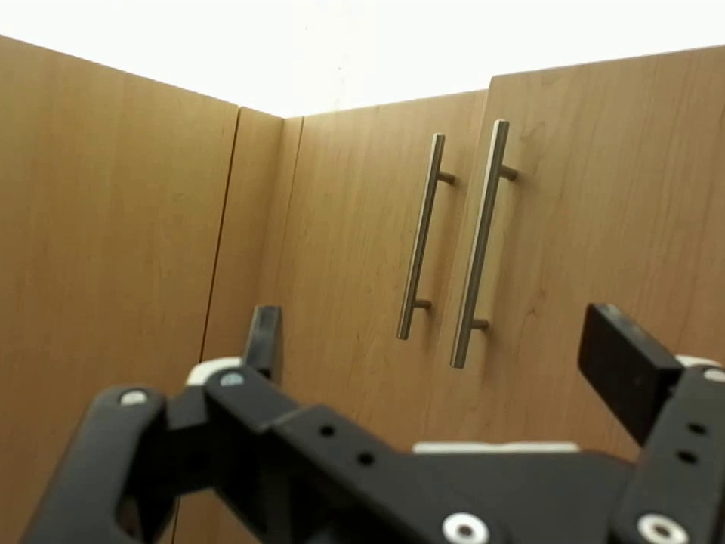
**Is pixel 134,140 or is pixel 711,56 the farther one from the camera? Answer in a sentence.**
Seen from the camera, of pixel 134,140 and pixel 711,56 the further one is pixel 134,140.

**closest to cam between pixel 285,97 and the corner cabinet door at 47,227? Answer in a sentence.**
Of pixel 285,97 and the corner cabinet door at 47,227, the one in front from the camera's view is the corner cabinet door at 47,227.

**Which one is less deep in the scene, pixel 357,61 or pixel 701,224? Answer in a sentence.**
When pixel 357,61 and pixel 701,224 are compared by distance to the camera, the closer is pixel 701,224.

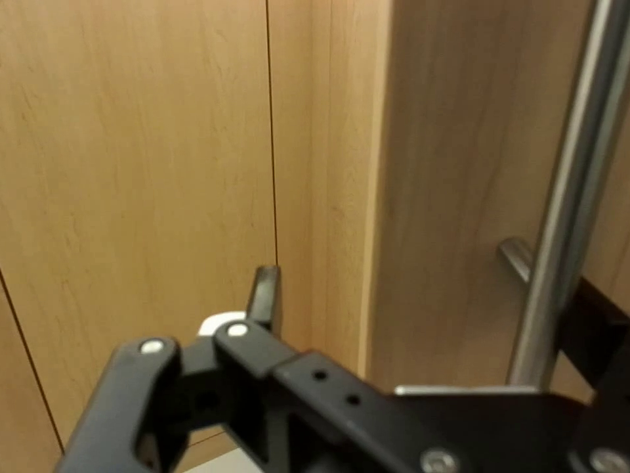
**Is pixel 555,267 or is pixel 62,321 the farther one from the camera? Answer in a sentence.**
Seen from the camera, of pixel 555,267 and pixel 62,321 the further one is pixel 62,321.

**closest to cam between pixel 550,281 and pixel 100,92? Answer in a sentence.**
Of pixel 550,281 and pixel 100,92, the one in front from the camera's view is pixel 550,281.

**Which one is less deep in the scene, pixel 34,51 or pixel 80,218? Answer in a sentence.**
When pixel 34,51 and pixel 80,218 are compared by distance to the camera, the closer is pixel 34,51.

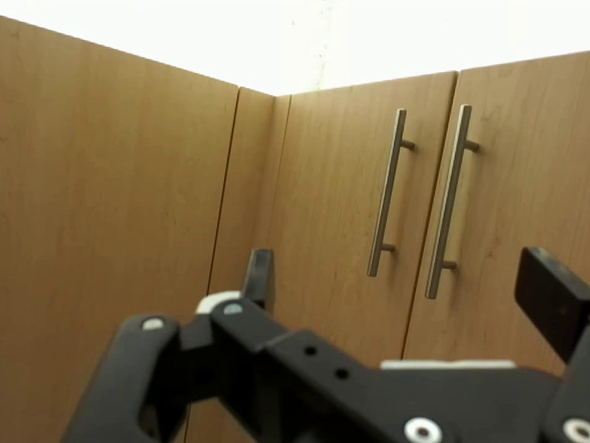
**Is pixel 479,170 or is pixel 137,81 the farther one from the camera? Answer in a sentence.**
Seen from the camera, of pixel 479,170 and pixel 137,81 the further one is pixel 137,81.

**closest to cam between pixel 285,72 and pixel 357,376? Answer in a sentence.**
Of pixel 285,72 and pixel 357,376, the one in front from the camera's view is pixel 357,376.

**Which one is less deep in the scene, pixel 393,174 or pixel 31,202? Answer in a sentence.**
When pixel 393,174 and pixel 31,202 are compared by distance to the camera, the closer is pixel 393,174.

